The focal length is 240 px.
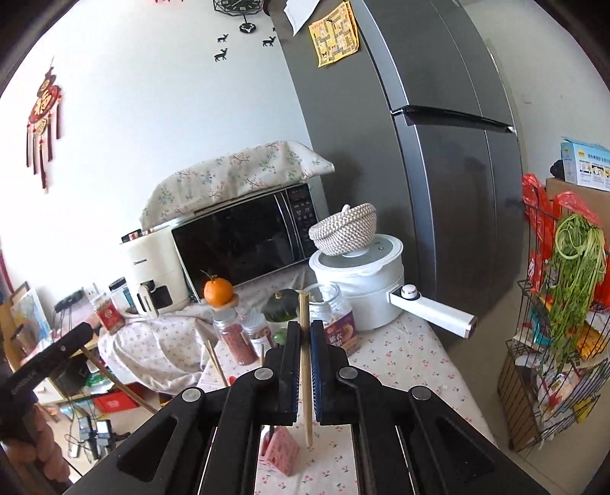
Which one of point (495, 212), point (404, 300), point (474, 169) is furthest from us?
point (495, 212)

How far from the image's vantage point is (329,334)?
17.70 inches

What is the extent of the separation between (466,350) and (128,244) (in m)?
1.24

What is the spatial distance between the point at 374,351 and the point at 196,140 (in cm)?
101.0

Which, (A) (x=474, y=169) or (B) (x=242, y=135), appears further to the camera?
(B) (x=242, y=135)

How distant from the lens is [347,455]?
280mm

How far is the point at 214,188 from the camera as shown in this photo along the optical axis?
0.59m

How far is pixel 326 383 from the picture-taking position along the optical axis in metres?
0.07

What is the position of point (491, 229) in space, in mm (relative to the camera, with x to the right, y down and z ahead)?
(667, -139, 649)

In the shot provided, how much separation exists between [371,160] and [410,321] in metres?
0.47

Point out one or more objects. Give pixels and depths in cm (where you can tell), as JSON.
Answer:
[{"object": "single wooden chopstick", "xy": [305, 366]}, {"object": "wire rack", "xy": [539, 432]}, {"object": "pink holder", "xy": [282, 453], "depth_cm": 26.2}, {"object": "grey fridge", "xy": [439, 190], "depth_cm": 50.3}, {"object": "white pot", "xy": [362, 289], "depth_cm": 49.1}]

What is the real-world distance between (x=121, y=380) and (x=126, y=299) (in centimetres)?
33.2

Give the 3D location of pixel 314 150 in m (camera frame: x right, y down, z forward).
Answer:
(0.035, -0.522, 0.950)

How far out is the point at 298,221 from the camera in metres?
0.72

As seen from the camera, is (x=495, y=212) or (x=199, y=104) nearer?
(x=495, y=212)

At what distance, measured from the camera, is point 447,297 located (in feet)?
2.03

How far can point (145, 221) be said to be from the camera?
0.51 metres

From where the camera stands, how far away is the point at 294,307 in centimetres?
58.9
